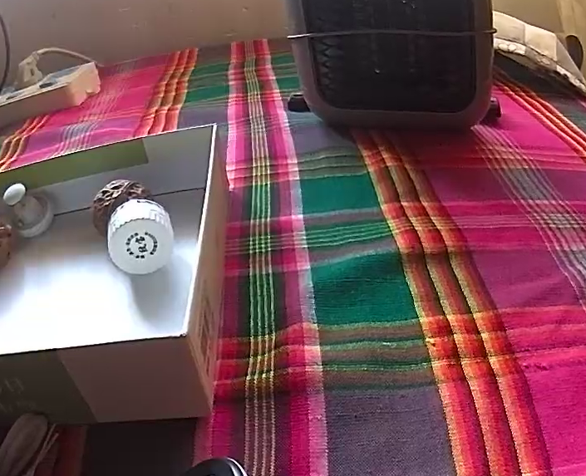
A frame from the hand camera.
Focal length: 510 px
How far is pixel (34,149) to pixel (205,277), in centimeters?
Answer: ~27.9 cm
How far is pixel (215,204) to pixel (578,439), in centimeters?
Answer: ~15.5 cm
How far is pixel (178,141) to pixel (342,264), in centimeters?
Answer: ~10.6 cm
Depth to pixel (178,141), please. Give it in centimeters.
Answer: I'd say 24.8 cm.
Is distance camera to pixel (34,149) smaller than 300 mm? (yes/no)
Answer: No
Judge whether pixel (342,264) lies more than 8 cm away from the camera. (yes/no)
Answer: Yes
